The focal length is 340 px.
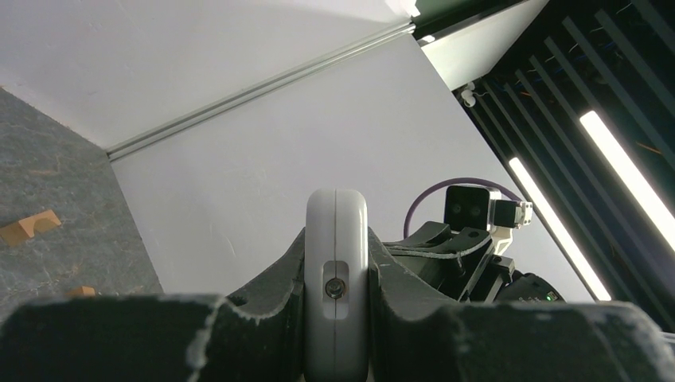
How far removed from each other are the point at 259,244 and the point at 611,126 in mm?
1949

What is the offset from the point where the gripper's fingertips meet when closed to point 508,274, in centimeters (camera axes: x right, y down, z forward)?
(12.1, 4.0, 9.6)

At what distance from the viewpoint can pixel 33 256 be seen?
450 millimetres

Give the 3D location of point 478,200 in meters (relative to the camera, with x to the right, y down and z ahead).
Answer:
(0.115, 0.008, 0.289)

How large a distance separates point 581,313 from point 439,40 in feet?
5.439

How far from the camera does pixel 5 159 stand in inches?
19.35

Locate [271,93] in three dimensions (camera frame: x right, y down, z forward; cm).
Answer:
(-20.6, -28.1, 98.4)

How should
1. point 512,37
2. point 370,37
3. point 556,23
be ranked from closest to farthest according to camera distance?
point 370,37, point 556,23, point 512,37

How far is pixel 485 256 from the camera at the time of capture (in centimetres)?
24.7

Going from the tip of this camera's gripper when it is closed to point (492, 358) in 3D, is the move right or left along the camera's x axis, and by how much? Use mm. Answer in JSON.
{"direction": "right", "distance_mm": 16}

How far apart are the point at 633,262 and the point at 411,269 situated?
255.2 cm

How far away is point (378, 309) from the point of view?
0.084 metres

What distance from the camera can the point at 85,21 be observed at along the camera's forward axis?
0.572 m

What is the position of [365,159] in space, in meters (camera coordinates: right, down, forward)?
(0.063, -0.087, 0.952)

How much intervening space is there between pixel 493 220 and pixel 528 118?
2.347 m

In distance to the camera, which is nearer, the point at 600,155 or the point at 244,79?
the point at 244,79

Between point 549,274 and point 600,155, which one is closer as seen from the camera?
point 549,274

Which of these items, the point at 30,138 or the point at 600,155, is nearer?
the point at 30,138

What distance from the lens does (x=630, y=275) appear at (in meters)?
2.160

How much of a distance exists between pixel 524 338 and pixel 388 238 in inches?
34.59

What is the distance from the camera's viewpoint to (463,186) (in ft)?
0.991

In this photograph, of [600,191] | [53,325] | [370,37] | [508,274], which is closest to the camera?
[53,325]

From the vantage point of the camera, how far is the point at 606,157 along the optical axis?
1836 mm

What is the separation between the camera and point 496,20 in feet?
5.204

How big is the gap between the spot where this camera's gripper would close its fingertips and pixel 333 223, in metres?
0.053

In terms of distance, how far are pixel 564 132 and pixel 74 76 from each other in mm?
2387

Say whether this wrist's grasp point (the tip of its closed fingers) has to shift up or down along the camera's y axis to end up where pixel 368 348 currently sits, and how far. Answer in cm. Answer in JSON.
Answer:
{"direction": "down", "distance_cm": 2.3}
